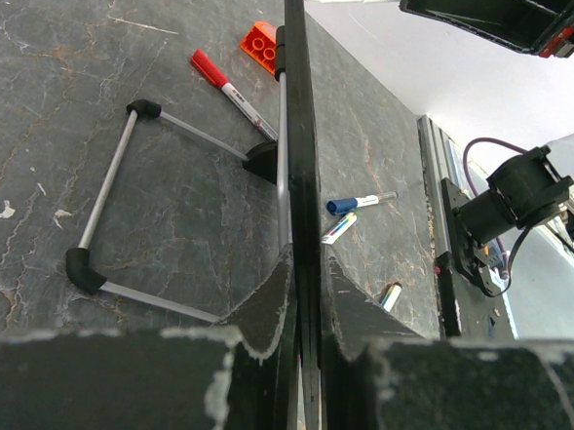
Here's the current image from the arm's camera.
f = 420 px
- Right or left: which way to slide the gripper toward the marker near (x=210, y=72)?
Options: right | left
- left
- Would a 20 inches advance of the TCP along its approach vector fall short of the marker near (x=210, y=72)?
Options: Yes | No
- No
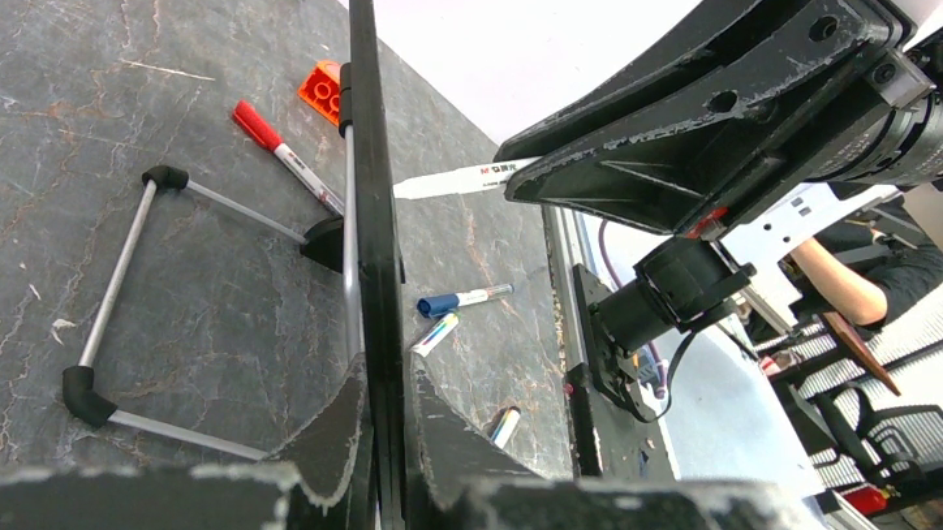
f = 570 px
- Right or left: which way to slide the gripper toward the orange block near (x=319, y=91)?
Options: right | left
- left
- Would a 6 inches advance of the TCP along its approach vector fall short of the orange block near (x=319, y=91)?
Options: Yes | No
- Yes
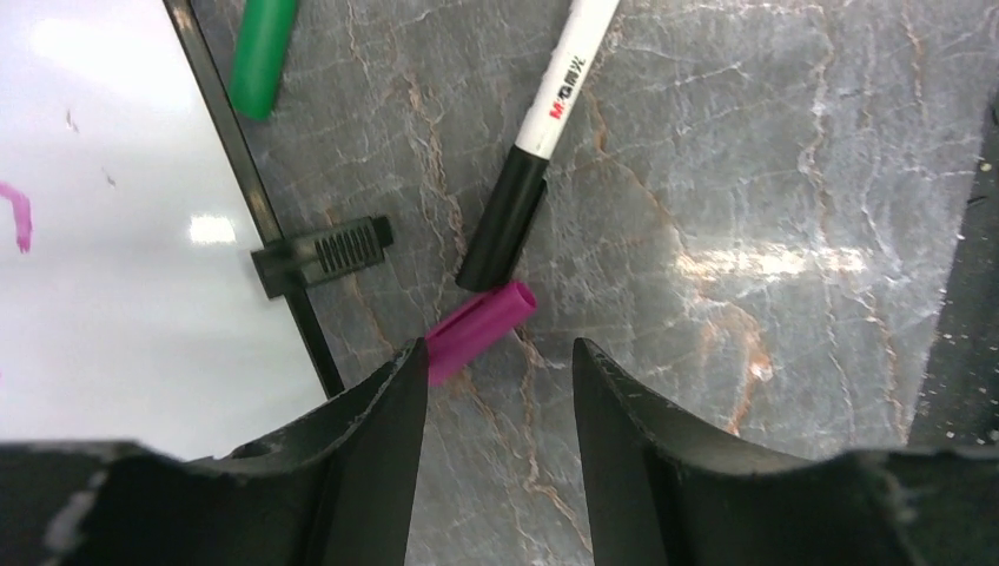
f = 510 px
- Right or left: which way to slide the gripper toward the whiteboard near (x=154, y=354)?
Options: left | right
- left
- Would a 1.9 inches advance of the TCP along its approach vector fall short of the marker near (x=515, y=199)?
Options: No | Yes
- No
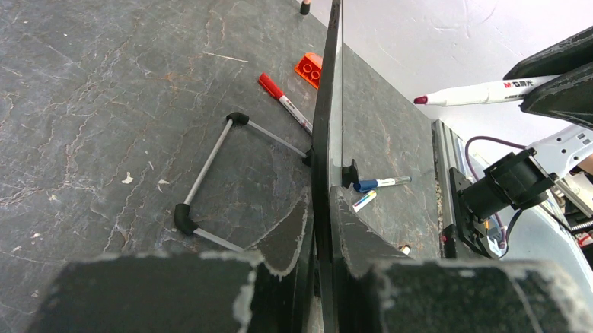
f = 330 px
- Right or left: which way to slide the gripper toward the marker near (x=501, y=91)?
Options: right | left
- right
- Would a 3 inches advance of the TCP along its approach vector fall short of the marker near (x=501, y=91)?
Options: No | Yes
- No
